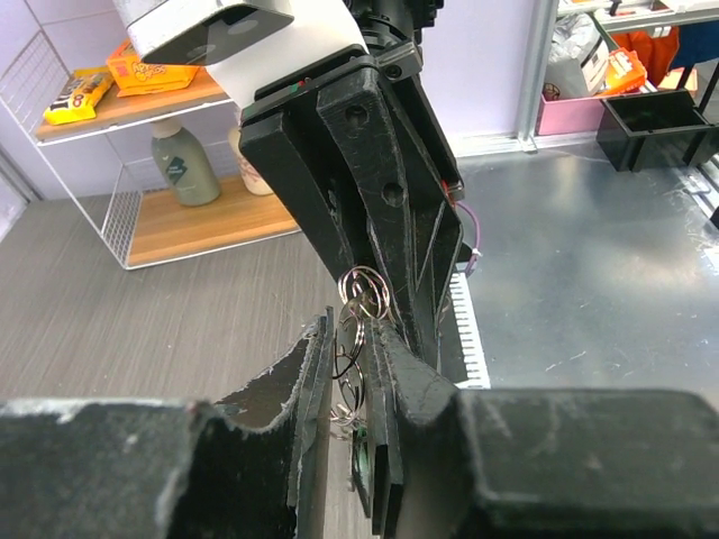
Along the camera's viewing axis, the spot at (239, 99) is eighteen centimetres out.
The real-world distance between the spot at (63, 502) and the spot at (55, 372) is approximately seventy-three centimetres.
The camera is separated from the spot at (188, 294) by sixty-eight centimetres.
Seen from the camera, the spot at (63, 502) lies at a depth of three centimetres.
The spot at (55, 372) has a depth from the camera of sixty-two centimetres.
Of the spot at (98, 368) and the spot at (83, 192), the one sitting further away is the spot at (83, 192).
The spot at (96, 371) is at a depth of sixty-one centimetres.
